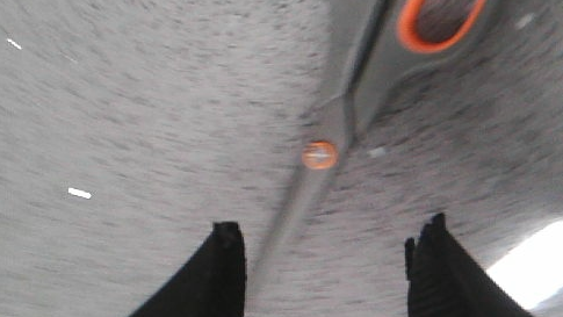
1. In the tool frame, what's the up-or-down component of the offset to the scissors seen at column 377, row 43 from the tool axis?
1.8 cm up
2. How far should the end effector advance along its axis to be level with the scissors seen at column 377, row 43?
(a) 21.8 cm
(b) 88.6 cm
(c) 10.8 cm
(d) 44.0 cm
(c) 10.8 cm
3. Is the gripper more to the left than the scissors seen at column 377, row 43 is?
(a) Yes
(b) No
(a) Yes
